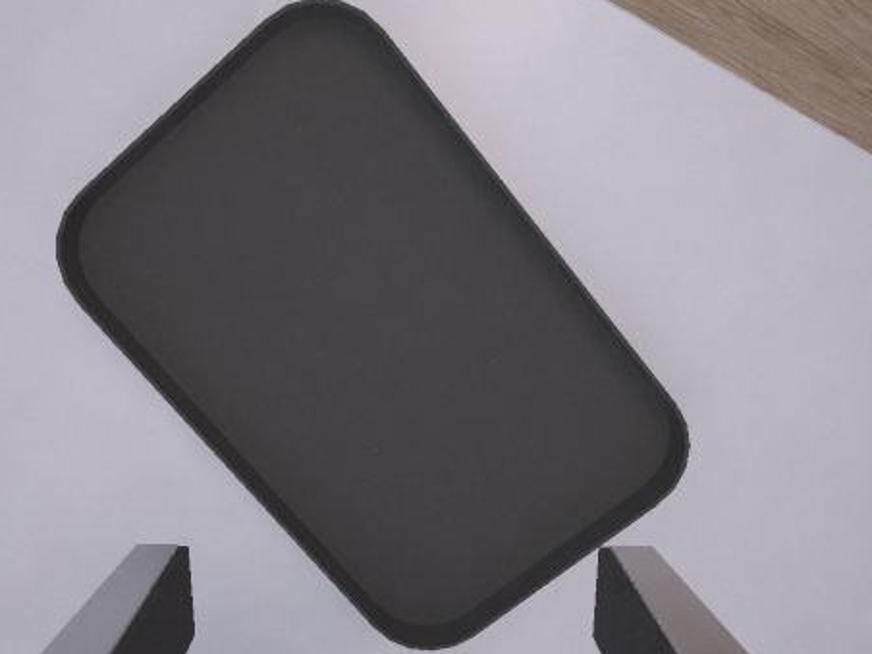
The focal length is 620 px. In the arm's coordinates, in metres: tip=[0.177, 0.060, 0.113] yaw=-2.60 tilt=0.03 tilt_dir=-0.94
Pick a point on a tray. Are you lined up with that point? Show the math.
Tray: pixel (371, 328)
Spot straight below the gripper: (392, 358)
Error right in the picture ≈ -0.010 m
Error up in the picture ≈ 0.014 m
Picture right, in the arm's axes = (cos(yaw), sin(yaw)) = (cos(-2.60), sin(-2.60)) = (-0.857, -0.516)
Picture up, in the arm's axes = (-sin(yaw), cos(yaw)) = (0.516, -0.857)
Move = error right × picture right + error up × picture up = -0.010 × (-0.857, -0.516) + 0.014 × (0.516, -0.857) = (0.016, -0.007) m
Goal = tip + move = (0.177, 0.060) + (0.016, -0.007) = (0.193, 0.053) m
Distance to move = √(0.016² + (-0.007)²) = 0.017 m
Lined up (within 0.02 m)? 0.017 < 0.02, so yes
